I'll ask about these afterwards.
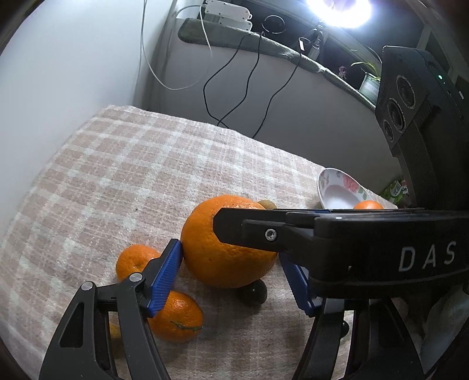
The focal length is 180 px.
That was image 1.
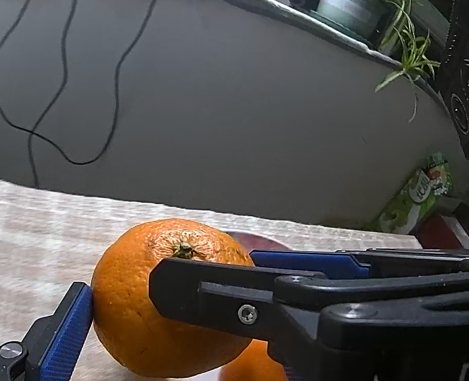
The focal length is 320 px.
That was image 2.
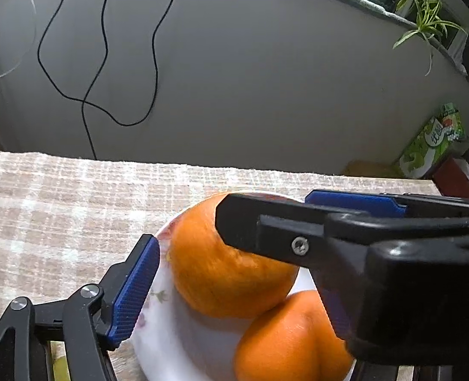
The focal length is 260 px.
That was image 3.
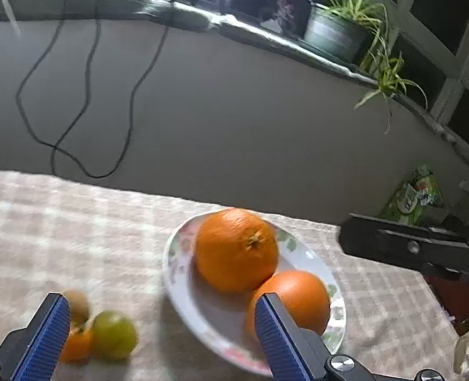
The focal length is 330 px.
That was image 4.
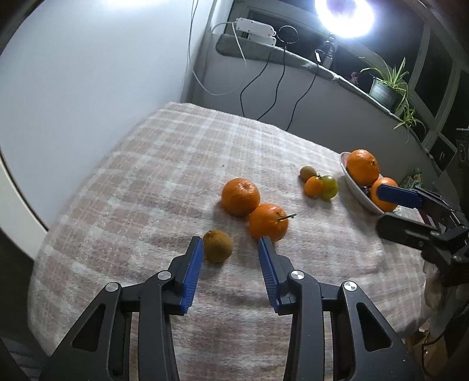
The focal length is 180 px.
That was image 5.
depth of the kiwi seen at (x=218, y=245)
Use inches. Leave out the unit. 5.4
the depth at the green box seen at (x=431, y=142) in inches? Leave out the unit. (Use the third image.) 26.3
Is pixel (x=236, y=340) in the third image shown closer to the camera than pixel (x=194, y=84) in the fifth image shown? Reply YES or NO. YES
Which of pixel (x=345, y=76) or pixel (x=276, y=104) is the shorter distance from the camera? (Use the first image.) pixel (x=276, y=104)
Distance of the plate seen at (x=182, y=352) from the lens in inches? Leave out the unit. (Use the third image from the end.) 5.3
